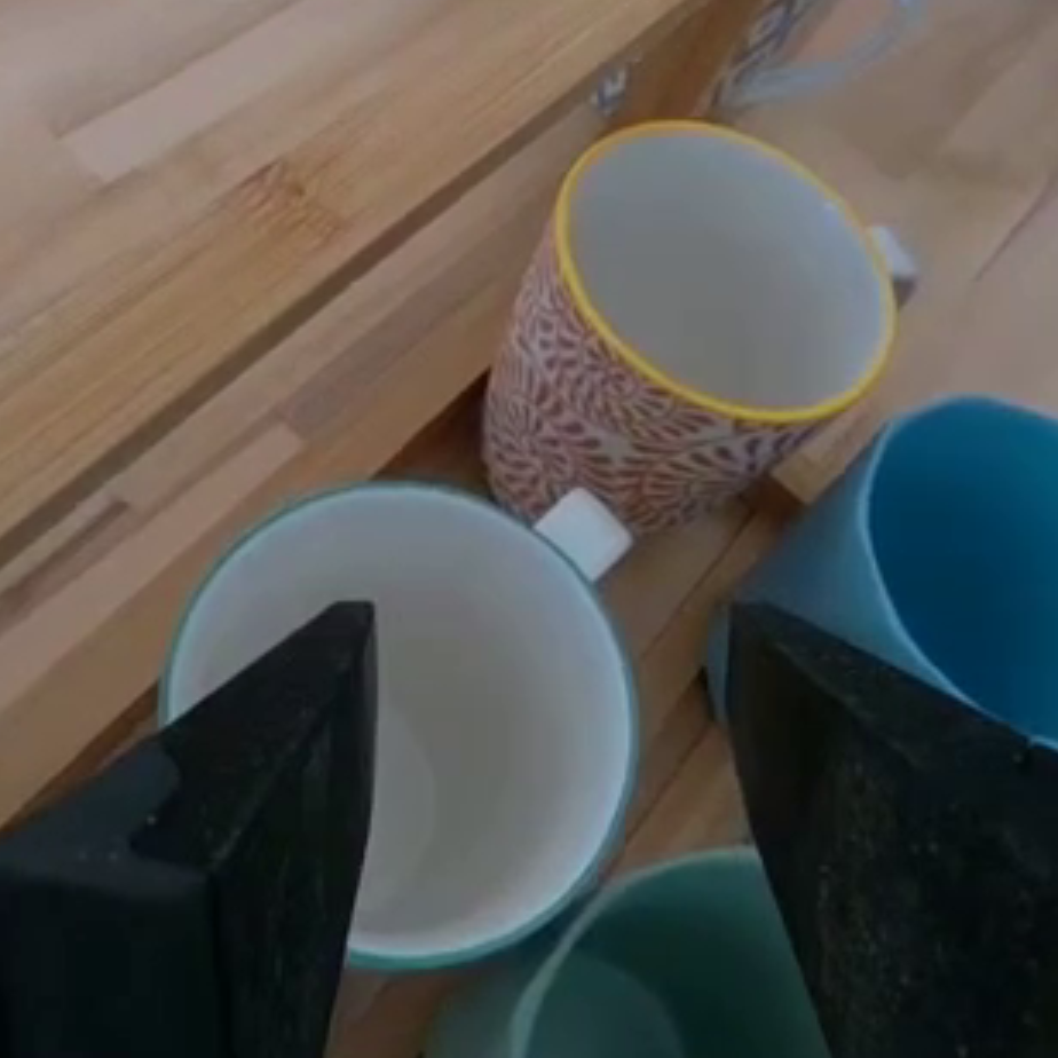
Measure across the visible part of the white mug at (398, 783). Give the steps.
Physical span: about 8.5 cm
Edges: (398, 482), (398, 966)
Apparent span = 966 - 482 = 484 px
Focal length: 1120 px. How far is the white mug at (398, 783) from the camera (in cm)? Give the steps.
Depth = focal length * physical span / apparent span = 1120 * 8.5 / 484 = 19.7 cm
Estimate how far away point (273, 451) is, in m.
0.330
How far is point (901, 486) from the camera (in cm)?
29.9
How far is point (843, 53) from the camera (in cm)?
48.6
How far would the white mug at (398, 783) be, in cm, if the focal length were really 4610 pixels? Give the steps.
Depth = focal length * physical span / apparent span = 4610 * 8.5 / 484 = 81.0 cm
